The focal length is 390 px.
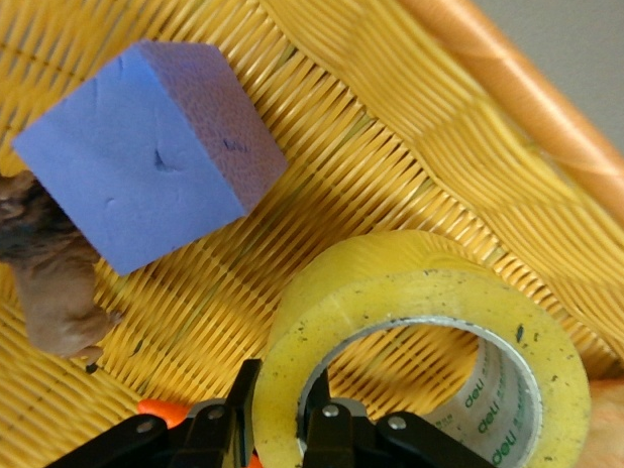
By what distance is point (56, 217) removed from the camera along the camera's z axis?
147mm

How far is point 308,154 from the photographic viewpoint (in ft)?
0.58

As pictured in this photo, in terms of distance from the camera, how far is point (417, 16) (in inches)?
4.07

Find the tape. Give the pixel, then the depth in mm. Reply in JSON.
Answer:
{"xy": [419, 347], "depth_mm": 204}

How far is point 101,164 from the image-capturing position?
126mm

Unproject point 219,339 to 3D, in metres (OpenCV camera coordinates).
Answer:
(-0.052, 0.060, 0.220)

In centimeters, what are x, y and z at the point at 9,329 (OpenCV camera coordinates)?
(-17.2, 5.4, 21.9)

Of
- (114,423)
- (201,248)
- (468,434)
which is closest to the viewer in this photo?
(468,434)

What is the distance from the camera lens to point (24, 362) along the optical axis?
0.707 feet

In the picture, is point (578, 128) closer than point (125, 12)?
Yes

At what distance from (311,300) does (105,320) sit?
0.12m

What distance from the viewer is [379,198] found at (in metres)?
0.18

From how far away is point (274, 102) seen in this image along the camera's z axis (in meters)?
0.17

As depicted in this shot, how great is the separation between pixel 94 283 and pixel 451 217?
16.7 cm

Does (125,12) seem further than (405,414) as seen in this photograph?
Yes

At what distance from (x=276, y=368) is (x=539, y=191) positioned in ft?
0.34

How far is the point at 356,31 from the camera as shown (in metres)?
0.13

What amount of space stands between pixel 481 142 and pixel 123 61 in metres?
0.11
